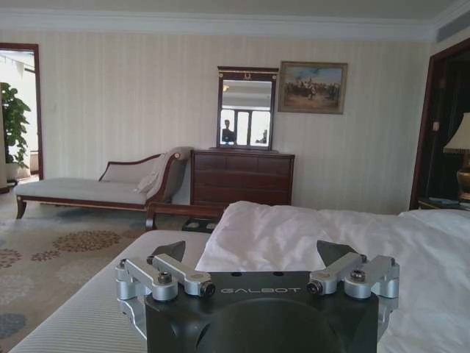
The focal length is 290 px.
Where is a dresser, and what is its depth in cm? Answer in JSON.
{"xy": [228, 176], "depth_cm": 323.2}
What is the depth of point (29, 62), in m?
4.17
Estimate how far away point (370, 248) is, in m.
1.12
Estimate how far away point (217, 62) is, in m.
3.53
